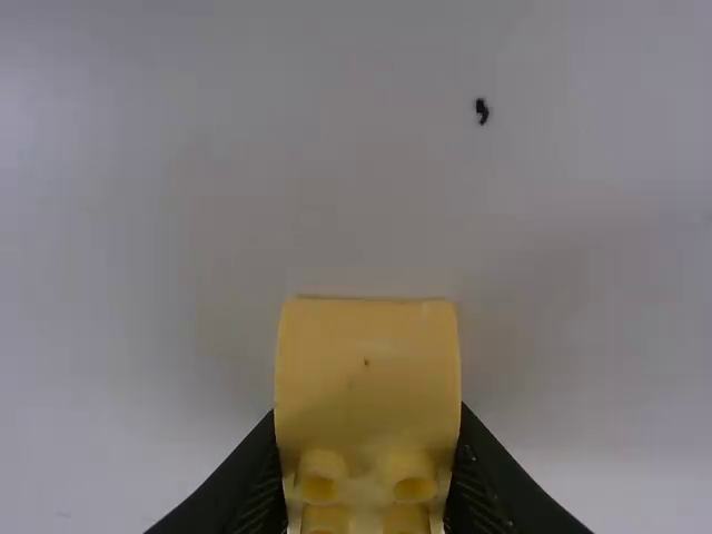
- gripper aim correction toward the small yellow block at x=367, y=373: left 0.0 inches / up 1.0 inches
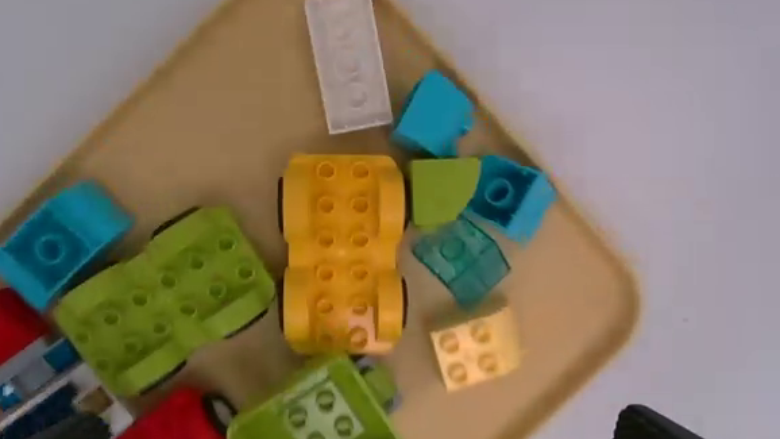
- gripper aim correction toward the green block at x=323, y=438: left 0.7 inches / down 4.9 inches
